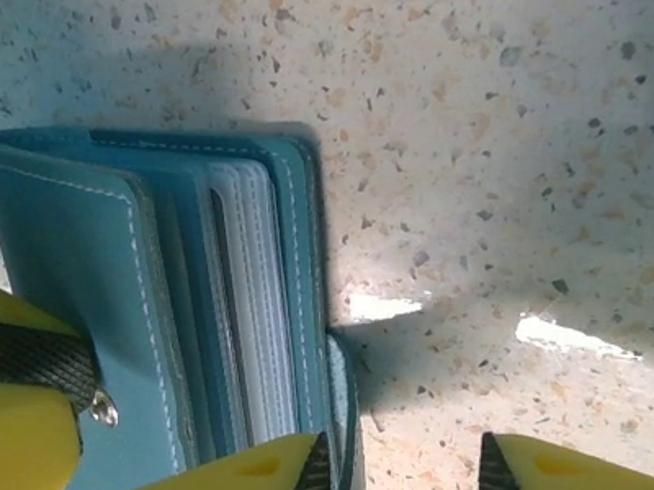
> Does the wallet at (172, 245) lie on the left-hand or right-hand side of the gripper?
Going by the photo, left.
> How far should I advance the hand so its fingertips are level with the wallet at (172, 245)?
That'd be 3.3 cm.
